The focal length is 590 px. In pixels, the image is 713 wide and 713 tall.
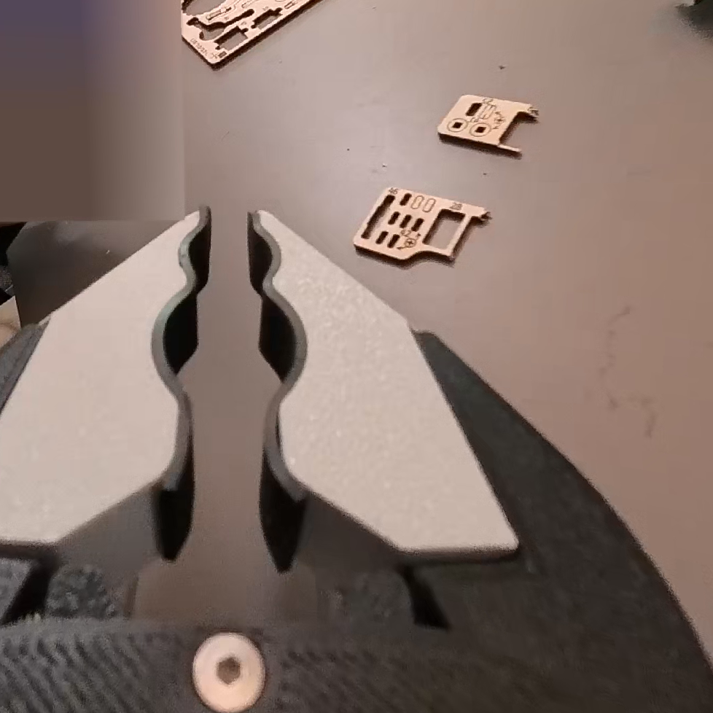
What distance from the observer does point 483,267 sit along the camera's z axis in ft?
0.65

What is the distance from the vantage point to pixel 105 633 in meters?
0.05

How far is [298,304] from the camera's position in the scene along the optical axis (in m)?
0.10

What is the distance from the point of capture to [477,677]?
5.8 centimetres

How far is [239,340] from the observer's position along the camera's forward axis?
0.20 meters

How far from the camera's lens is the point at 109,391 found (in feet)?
0.26

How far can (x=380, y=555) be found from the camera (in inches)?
2.78

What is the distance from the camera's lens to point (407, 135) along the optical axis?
232 mm

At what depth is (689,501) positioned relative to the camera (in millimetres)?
162
